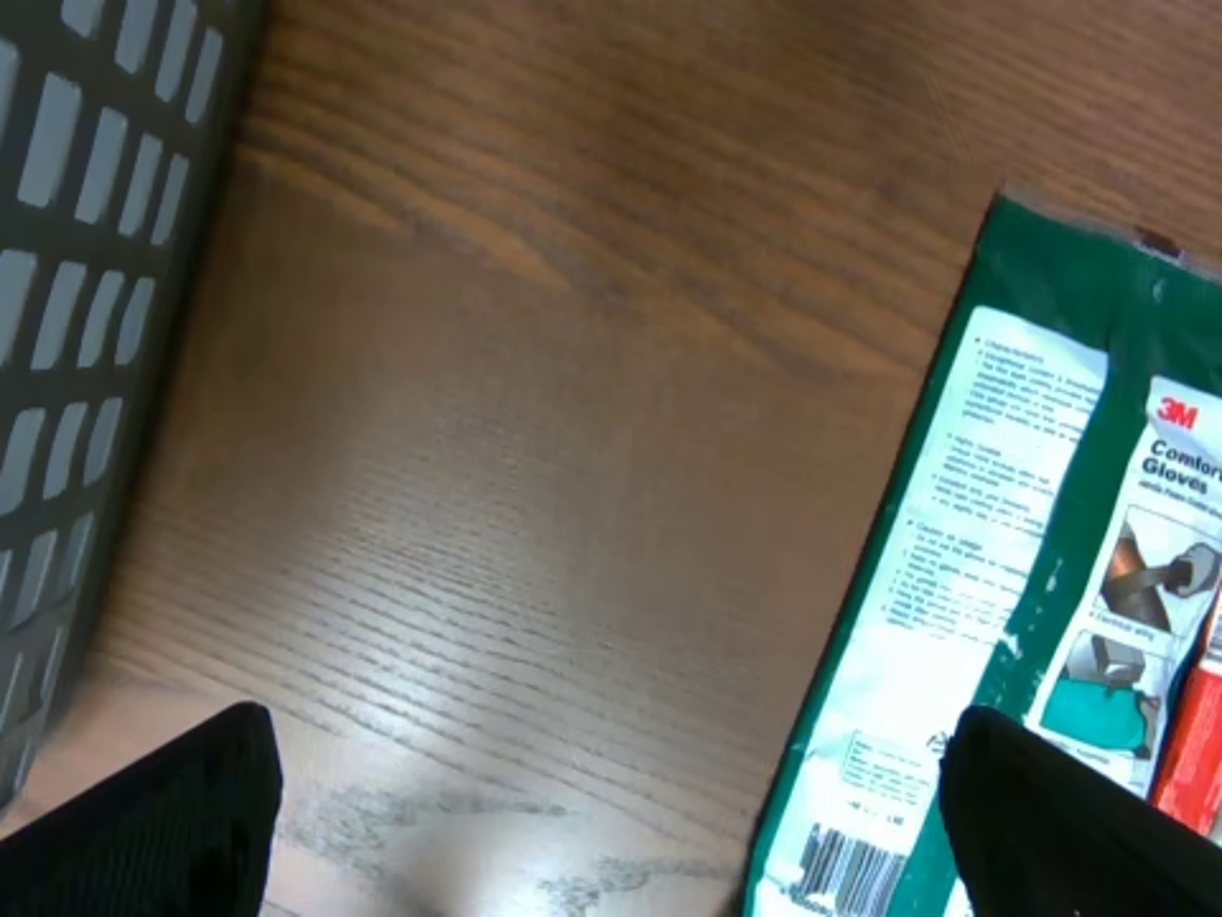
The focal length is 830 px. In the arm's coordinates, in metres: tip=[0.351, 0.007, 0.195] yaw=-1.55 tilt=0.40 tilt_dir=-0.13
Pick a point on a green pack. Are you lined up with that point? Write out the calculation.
Green pack: at (1116, 393)
Going straight down, the gripper lands at: (567, 515)
Gap right in the picture ≈ 0.194 m
Gap up in the picture ≈ 0.045 m
Picture right, in the arm's axes = (cos(yaw), sin(yaw)) = (cos(-1.55), sin(-1.55)) = (0.021, -1.000)
Picture up, in the arm's axes = (-sin(yaw), cos(yaw)) = (1.000, 0.021)
Move = gap right · picture right + gap up · picture up = 0.194 · (0.021, -1.000) + 0.045 · (1.000, 0.021) = (0.049, -0.193) m
New position = tip + move = (0.351, 0.007) + (0.049, -0.193) = (0.400, -0.186) m
Length of the move = √(0.049² + (-0.193)²) = 0.199 m
Lined up (within 0.02 m)? 0.199 ≥ 0.02, so no
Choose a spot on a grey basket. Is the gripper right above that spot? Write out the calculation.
Grey basket: at (6, 123)
Going straight down, the gripper lands at: (567, 515)
Gap right in the picture ≈ -0.106 m
Gap up in the picture ≈ 0.091 m
Picture right, in the arm's axes = (cos(yaw), sin(yaw)) = (cos(-1.55), sin(-1.55)) = (0.021, -1.000)
Picture up, in the arm's axes = (-sin(yaw), cos(yaw)) = (1.000, 0.021)
Move = gap right · picture right + gap up · picture up = -0.106 · (0.021, -1.000) + 0.091 · (1.000, 0.021) = (0.089, 0.108) m
New position = tip + move = (0.351, 0.007) + (0.089, 0.108) = (0.440, 0.115) m
Length of the move = √(0.089² + 0.108²) = 0.140 m
Lined up (within 0.02 m)? 0.140 ≥ 0.02, so no
